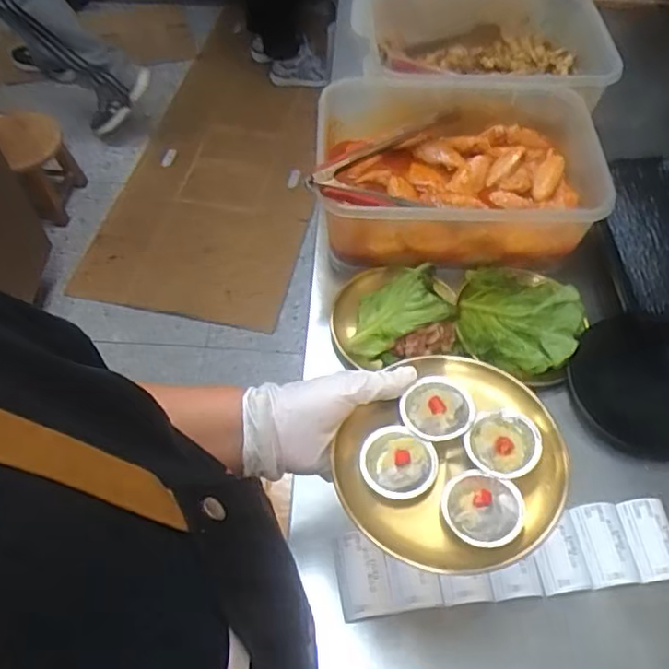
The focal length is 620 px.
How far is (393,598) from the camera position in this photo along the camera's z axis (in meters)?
0.584

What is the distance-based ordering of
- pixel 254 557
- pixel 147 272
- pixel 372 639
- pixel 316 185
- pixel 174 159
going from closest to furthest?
pixel 254 557
pixel 372 639
pixel 316 185
pixel 147 272
pixel 174 159

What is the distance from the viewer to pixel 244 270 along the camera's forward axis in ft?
6.028

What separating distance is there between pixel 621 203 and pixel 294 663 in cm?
68.8

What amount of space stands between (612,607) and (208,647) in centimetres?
49.3

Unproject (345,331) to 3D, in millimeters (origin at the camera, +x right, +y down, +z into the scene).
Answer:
(13, -4, 780)

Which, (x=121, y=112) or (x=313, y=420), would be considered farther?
(x=121, y=112)

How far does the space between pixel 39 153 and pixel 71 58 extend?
20.10 inches

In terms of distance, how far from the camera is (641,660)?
0.583 m

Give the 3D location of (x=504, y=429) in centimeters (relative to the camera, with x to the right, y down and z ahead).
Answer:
(12.6, 7.1, 46.3)

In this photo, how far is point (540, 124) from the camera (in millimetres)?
871

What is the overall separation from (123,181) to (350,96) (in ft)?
4.664

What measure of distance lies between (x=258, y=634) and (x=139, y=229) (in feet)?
5.985

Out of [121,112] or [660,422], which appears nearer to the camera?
[660,422]

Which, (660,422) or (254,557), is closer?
(254,557)

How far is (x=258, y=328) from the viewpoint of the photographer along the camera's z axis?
1734 mm

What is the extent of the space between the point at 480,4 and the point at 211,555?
104.7cm

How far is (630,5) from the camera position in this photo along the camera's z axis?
115.9cm

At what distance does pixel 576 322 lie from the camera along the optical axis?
732 millimetres

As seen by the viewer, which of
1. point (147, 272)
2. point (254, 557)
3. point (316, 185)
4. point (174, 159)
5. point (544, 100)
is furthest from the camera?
point (174, 159)

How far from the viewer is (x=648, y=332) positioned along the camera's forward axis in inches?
27.93

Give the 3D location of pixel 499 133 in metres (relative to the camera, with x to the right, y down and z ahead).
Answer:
(0.230, -0.280, 0.867)

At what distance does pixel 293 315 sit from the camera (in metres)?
1.730
